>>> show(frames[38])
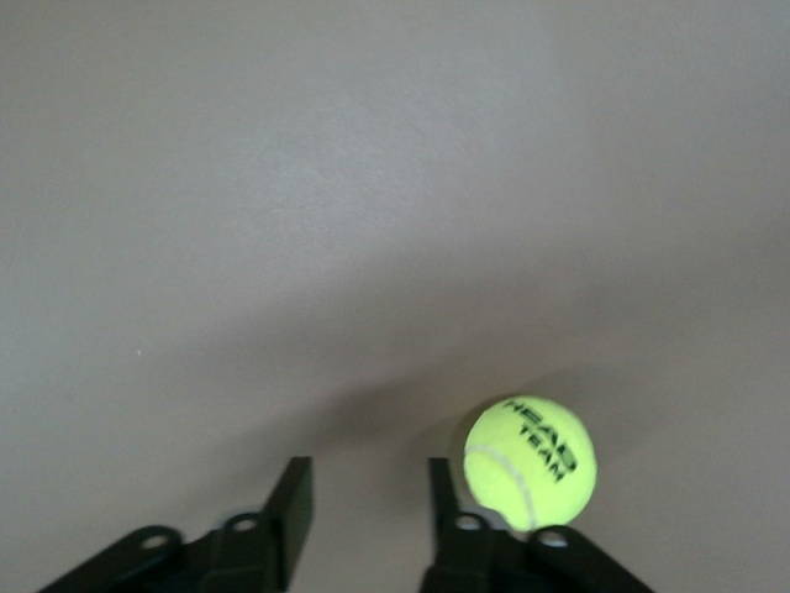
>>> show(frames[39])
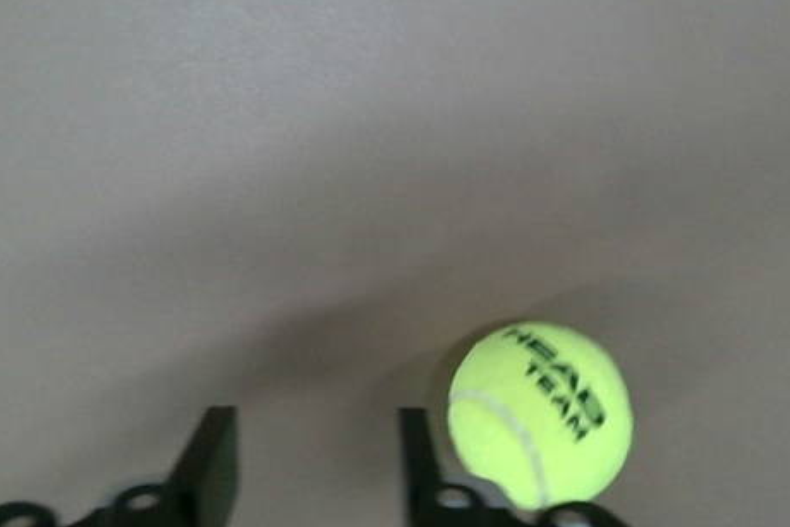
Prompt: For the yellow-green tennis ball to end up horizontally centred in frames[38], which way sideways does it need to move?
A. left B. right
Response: A. left

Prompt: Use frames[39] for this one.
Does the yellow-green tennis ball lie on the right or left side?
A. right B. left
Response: A. right

